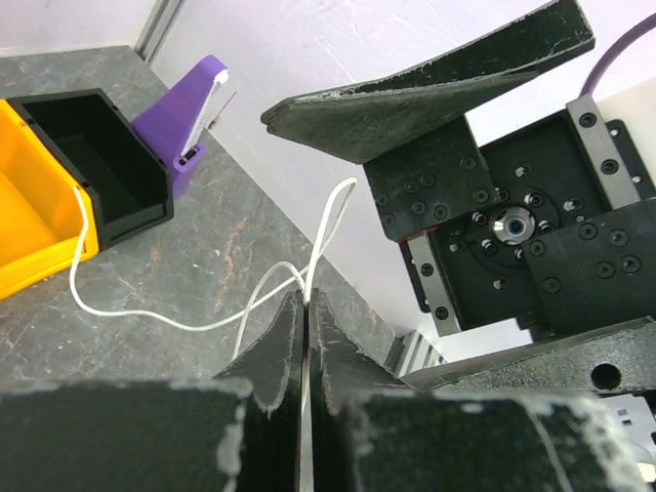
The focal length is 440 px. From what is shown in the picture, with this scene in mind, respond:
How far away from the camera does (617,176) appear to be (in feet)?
0.547

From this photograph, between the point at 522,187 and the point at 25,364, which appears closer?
the point at 522,187

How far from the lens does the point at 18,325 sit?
41.8 cm

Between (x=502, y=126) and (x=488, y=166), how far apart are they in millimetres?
508

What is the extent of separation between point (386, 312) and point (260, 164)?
1.222 ft

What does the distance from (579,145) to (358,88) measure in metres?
0.097

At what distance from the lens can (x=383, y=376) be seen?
0.264 feet

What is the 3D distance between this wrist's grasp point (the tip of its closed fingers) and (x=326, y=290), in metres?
0.613

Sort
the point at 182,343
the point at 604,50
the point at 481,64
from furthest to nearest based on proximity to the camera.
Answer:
the point at 604,50 → the point at 182,343 → the point at 481,64

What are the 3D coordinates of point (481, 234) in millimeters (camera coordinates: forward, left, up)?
(195, -67, 5)

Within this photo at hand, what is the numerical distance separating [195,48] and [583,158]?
74.9 cm

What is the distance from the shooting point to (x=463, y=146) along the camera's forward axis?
0.188m

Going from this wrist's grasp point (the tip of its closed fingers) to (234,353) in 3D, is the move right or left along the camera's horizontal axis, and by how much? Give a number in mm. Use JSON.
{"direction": "left", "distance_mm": 114}

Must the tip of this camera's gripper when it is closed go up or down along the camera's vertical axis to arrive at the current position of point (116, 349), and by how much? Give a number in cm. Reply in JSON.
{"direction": "down", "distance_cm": 9.2}

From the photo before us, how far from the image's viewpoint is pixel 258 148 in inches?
31.82

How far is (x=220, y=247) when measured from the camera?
649mm

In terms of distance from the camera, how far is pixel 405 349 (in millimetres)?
825

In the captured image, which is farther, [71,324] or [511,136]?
[71,324]

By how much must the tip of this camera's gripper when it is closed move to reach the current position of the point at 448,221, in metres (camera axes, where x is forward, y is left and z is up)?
(0.043, -0.059, 0.030)

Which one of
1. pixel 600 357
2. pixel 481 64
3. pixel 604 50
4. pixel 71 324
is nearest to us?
pixel 600 357

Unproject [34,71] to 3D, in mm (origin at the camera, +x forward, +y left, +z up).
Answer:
(594, 408, 243)

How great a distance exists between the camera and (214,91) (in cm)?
53.8

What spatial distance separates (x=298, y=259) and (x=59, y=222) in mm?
372

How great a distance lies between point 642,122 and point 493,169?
54 mm

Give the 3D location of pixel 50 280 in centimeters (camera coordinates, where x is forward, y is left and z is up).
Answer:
(46.2, 29.8, -3.7)

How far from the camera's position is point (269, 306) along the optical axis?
0.651 m

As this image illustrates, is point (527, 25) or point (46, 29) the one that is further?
point (46, 29)
